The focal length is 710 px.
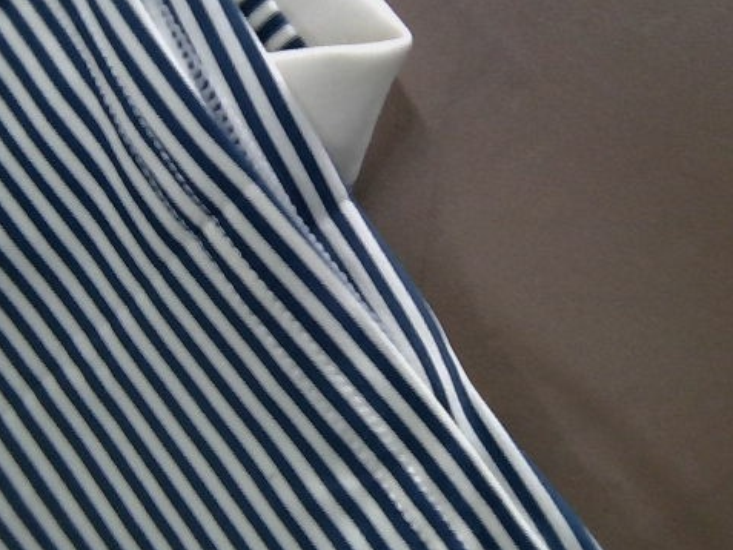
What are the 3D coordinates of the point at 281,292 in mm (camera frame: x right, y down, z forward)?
(-18, 4, 152)

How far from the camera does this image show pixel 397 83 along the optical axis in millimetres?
171

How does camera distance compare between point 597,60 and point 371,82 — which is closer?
point 371,82

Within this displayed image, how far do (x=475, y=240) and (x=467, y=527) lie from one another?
6.4cm

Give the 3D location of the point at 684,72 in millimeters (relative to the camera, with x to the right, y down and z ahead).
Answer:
(76, -49, 172)

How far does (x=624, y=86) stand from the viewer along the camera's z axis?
172 mm

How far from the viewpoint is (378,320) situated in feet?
0.506

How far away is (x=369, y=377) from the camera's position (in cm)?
15.2

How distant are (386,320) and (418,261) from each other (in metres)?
0.020

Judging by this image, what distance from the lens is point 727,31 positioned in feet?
0.568

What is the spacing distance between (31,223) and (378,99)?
3.23 inches

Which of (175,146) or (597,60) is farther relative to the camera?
(597,60)

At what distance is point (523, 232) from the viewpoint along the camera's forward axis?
0.554 feet

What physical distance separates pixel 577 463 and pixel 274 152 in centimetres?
9.8

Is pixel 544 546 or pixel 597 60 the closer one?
pixel 544 546

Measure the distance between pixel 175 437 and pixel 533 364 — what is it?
0.083 m

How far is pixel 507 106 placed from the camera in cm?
17.1

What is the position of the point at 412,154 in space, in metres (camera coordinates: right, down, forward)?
(0.011, -0.029, 0.169)

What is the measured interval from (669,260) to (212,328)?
10.7 centimetres

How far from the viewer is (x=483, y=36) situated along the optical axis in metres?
0.172

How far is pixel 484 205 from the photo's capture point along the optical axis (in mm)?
169
